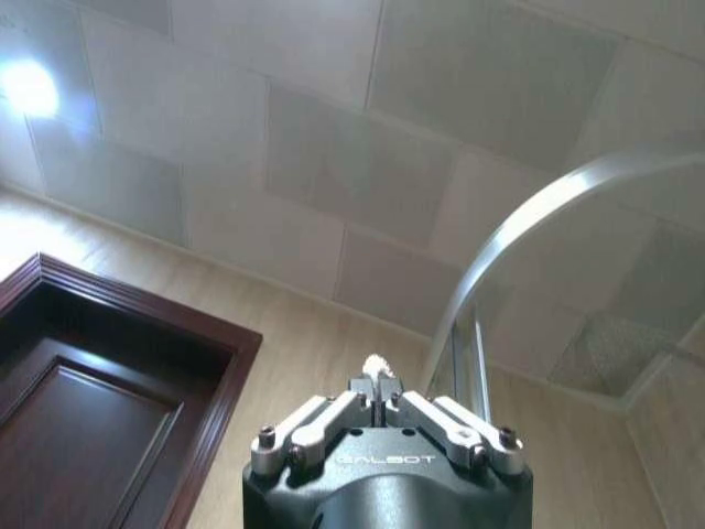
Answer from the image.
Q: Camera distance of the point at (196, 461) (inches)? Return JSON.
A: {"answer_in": 38.4}
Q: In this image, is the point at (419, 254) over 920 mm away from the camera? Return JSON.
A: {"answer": true}
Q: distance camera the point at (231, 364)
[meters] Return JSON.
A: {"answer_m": 1.183}
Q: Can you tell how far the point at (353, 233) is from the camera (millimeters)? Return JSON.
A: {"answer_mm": 1277}
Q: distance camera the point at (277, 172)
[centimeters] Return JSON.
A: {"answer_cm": 122.9}
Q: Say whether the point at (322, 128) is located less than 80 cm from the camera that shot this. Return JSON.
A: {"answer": false}
